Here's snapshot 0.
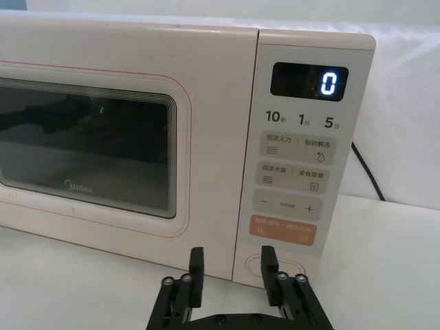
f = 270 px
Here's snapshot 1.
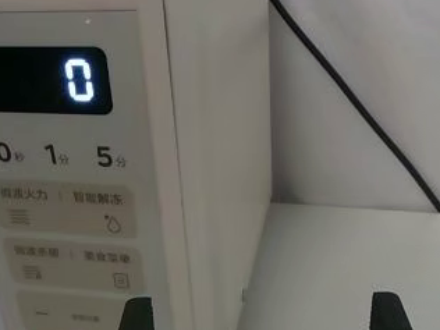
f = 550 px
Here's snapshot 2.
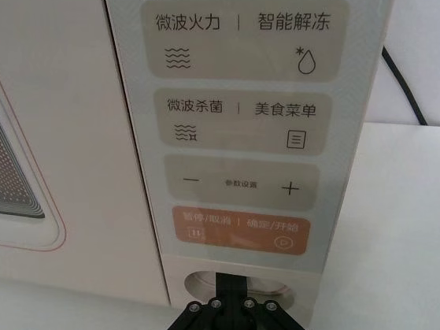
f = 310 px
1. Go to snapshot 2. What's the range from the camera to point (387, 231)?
The photo places point (387, 231) at a depth of 0.251 m.
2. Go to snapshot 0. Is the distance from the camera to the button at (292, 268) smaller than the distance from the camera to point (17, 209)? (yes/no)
Yes
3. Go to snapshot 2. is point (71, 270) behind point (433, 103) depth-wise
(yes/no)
No
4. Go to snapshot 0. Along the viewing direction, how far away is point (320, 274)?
As far as I can tell, point (320, 274) is 0.321 m from the camera.
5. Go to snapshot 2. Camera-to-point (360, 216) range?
Seen from the camera, point (360, 216) lies at a depth of 0.266 m.
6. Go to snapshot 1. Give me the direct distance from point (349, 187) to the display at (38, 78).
The 3D distance between point (349, 187) and the display at (38, 78) comes to 0.376 m.
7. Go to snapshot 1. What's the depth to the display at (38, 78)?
The range from the camera to the display at (38, 78) is 0.185 m.
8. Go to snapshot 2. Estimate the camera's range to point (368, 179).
The distance between the lens and point (368, 179) is 0.307 m.
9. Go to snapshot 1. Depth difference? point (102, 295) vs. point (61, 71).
How much farther point (102, 295) is than point (61, 71) from the camera: 0.041 m.
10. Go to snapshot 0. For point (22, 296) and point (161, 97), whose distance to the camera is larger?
As for point (22, 296) and point (161, 97), the farther away is point (22, 296).
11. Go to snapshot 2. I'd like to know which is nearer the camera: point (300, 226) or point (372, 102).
Measured from the camera, the closer of point (300, 226) and point (372, 102) is point (300, 226).
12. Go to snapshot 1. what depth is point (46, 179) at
The camera sees point (46, 179) at a depth of 0.203 m.
